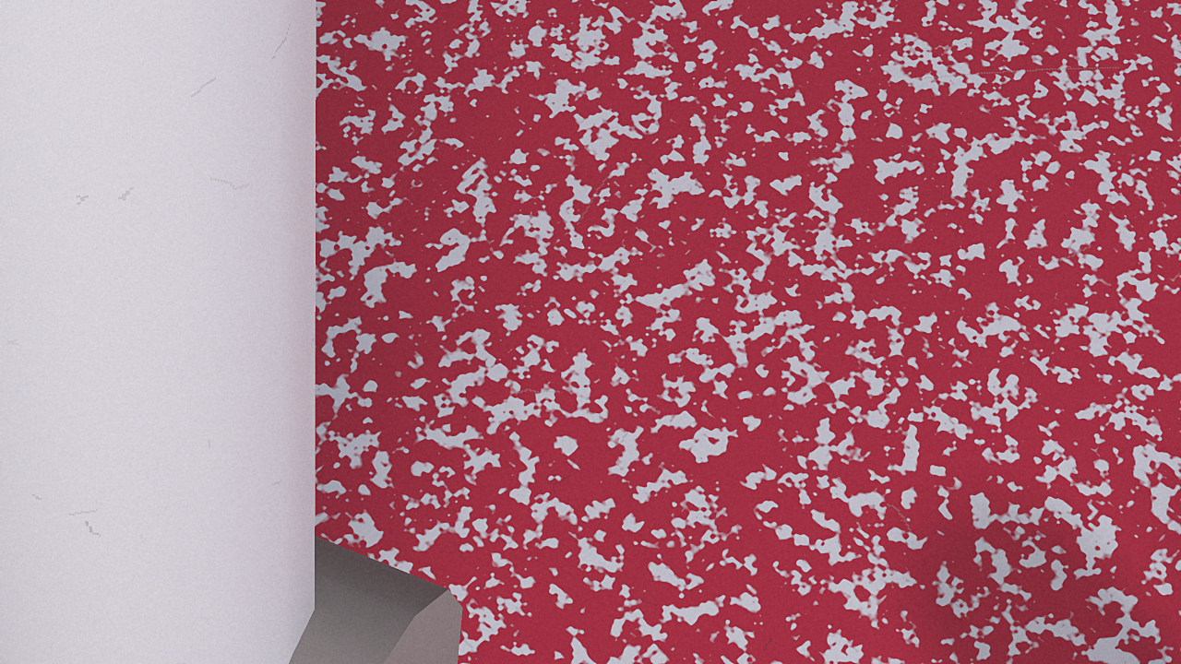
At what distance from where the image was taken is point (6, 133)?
0.814 ft

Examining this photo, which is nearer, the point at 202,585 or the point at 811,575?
the point at 202,585

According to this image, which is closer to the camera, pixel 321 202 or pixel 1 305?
pixel 1 305

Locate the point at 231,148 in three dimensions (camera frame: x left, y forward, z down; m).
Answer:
(0.043, 0.266, -0.022)

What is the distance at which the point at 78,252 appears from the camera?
264mm

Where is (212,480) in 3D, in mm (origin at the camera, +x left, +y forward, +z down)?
(53, 309, 21)

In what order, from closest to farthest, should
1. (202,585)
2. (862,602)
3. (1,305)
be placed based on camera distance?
1. (1,305)
2. (202,585)
3. (862,602)

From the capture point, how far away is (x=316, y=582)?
0.383 metres

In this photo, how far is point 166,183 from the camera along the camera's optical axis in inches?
10.29

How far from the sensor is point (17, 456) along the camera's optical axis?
294mm

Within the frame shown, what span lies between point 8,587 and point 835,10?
1.547 ft

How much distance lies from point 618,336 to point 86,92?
433 mm

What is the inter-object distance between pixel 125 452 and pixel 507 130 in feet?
1.389

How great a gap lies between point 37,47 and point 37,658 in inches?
4.90

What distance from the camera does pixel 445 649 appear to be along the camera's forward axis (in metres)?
0.417

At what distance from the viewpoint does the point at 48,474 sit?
296 millimetres

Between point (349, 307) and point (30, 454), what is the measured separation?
1.261 ft

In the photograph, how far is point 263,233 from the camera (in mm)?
283

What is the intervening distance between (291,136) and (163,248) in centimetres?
2.3

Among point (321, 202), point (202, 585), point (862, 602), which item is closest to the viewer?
point (202, 585)

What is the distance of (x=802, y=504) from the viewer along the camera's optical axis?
0.646 meters

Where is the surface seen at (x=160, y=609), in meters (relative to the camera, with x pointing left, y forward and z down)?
(0.063, 0.326, 0.041)
